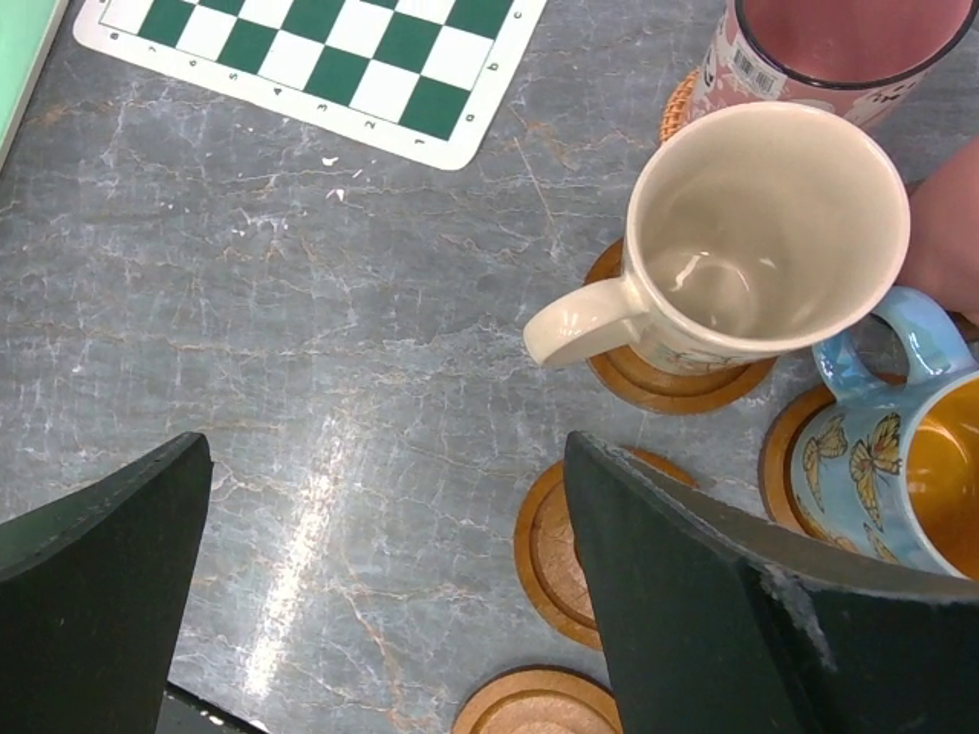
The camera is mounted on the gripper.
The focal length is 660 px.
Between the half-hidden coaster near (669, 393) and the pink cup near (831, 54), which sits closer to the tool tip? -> half-hidden coaster
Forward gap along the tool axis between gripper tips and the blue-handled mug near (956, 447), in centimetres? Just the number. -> 9.3
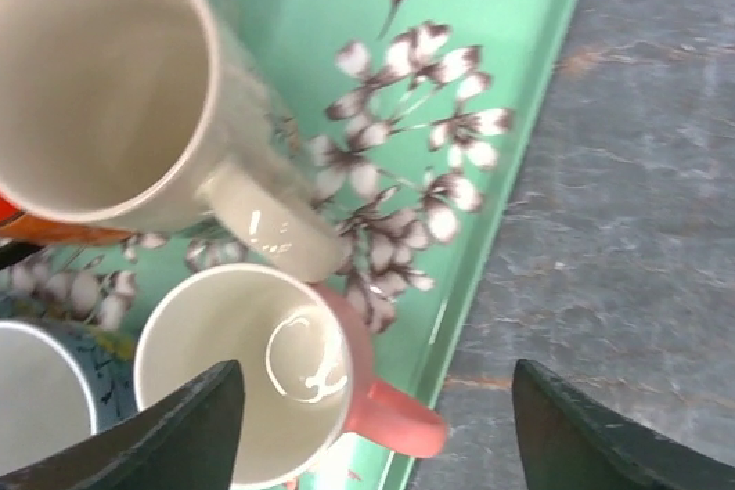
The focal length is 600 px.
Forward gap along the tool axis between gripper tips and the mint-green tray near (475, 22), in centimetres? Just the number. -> 22.5
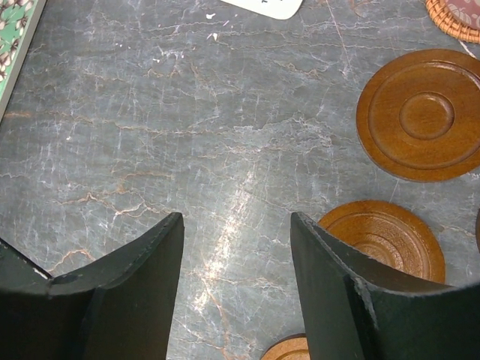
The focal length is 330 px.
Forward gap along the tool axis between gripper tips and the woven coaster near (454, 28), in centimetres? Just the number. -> 18.3
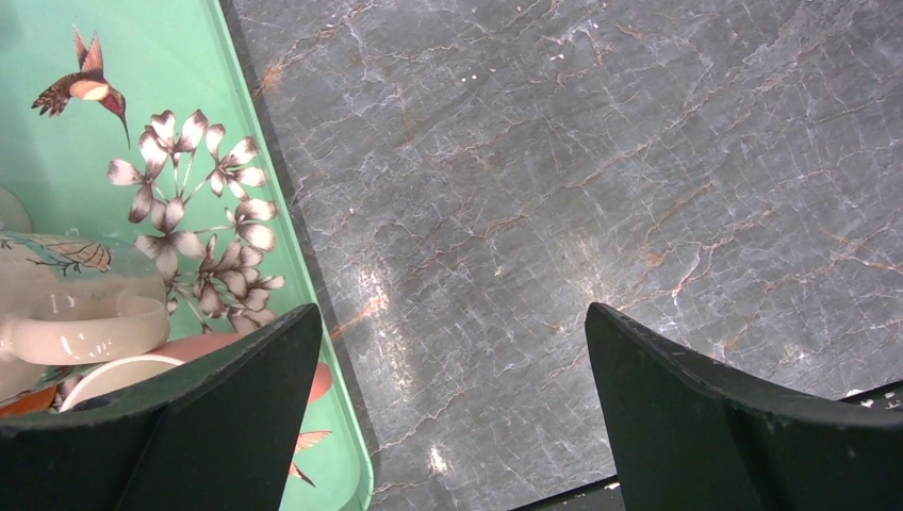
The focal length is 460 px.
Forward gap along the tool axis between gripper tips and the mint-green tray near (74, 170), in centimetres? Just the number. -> 15.5
